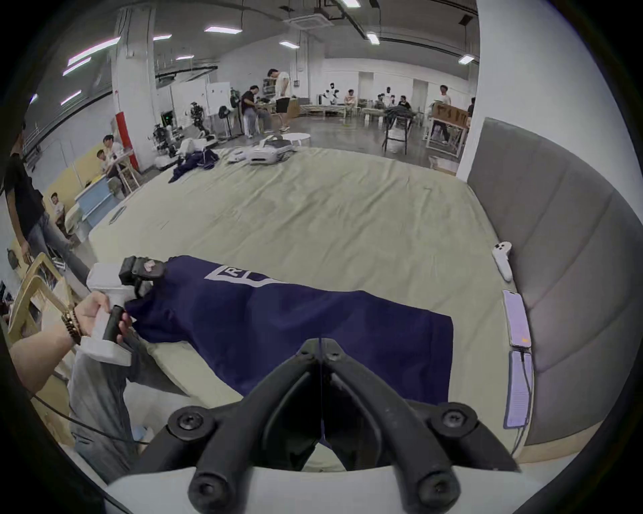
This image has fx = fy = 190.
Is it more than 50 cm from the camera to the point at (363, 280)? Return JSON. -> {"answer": false}
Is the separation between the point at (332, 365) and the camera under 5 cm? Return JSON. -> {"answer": false}
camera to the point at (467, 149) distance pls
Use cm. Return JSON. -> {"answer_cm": 90.2}
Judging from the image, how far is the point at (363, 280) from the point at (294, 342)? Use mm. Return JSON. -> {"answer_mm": 176}
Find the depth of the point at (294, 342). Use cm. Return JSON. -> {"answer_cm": 25.0}
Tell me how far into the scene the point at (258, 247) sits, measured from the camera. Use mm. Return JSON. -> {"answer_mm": 418}
